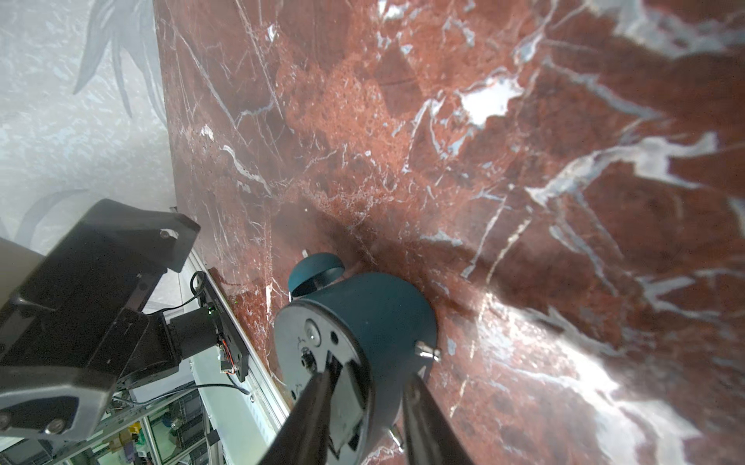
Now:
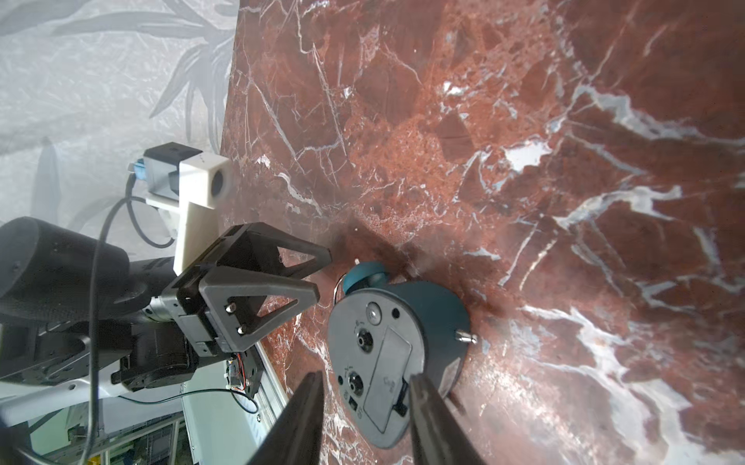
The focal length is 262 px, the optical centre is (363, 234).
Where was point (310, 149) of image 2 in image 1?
[247, 114]
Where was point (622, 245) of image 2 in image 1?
[620, 226]
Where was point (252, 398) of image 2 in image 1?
[243, 380]
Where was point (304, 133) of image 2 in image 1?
[238, 94]
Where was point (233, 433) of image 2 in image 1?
[236, 408]
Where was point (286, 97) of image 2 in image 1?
[212, 47]
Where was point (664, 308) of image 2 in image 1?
[675, 313]
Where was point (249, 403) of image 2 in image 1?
[242, 385]
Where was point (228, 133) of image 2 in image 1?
[169, 101]
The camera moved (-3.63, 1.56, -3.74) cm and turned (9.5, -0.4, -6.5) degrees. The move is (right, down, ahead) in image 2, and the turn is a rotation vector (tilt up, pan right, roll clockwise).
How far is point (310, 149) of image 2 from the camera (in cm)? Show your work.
Same point in image 1: (247, 114)
Lens distortion: small, but non-square pixels can throw off triangulation
Estimated depth ~ 29.6 cm
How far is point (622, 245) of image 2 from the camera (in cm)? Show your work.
Same point in image 1: (620, 226)
Lens distortion: small
Corrected for the turn = (620, 226) rotated by (-9.5, 0.4, 6.5) degrees = (625, 300)
Shift in y = 300 - 245 = 55 px
Pixels from centre = 300 - 234 = 66 px
Depth = (focal length * move down - pixels from centre * move ahead) / shift = (262 * 1.56 - 66 * (-3.74)) / 55 = (408.72 - (-246.84)) / 55 = 655.56 / 55 = 11.9 cm
